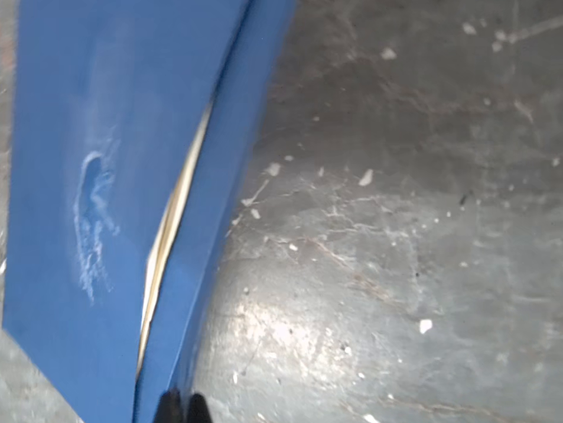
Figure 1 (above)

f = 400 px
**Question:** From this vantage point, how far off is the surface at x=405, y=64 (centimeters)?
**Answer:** 16.4 cm

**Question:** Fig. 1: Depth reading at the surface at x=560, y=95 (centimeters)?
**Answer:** 16.4 cm

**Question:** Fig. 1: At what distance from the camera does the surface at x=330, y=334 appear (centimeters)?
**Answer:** 19.0 cm

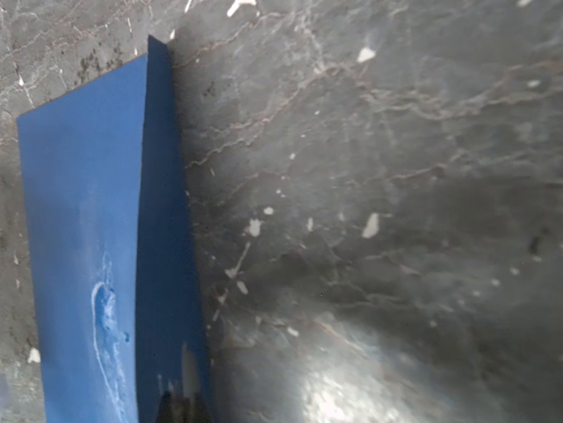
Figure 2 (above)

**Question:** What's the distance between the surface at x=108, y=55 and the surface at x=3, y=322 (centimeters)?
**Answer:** 16.3 cm

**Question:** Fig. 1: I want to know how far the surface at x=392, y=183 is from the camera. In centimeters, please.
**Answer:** 17.4 cm

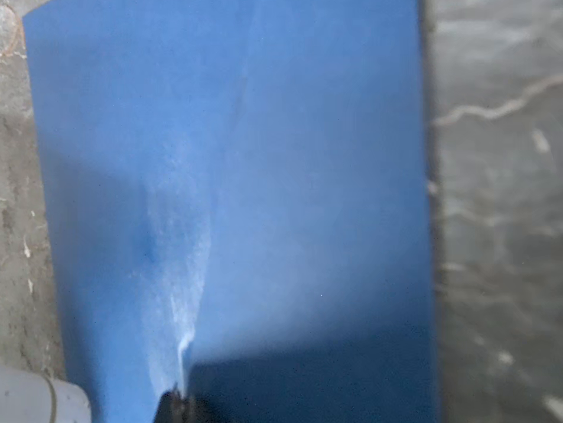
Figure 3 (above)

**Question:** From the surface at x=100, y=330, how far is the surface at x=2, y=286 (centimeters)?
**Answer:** 6.6 cm

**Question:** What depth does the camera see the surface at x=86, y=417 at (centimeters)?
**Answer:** 11.4 cm

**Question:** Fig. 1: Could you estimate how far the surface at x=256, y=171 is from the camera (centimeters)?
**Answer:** 17.6 cm

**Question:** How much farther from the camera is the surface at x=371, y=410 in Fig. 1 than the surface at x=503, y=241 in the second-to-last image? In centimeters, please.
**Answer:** 8.4 cm

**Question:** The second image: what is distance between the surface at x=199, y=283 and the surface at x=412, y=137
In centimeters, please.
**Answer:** 8.4 cm

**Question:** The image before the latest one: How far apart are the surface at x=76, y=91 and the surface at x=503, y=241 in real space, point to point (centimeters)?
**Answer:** 16.6 cm

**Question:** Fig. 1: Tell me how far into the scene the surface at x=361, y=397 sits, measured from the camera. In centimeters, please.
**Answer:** 19.5 cm

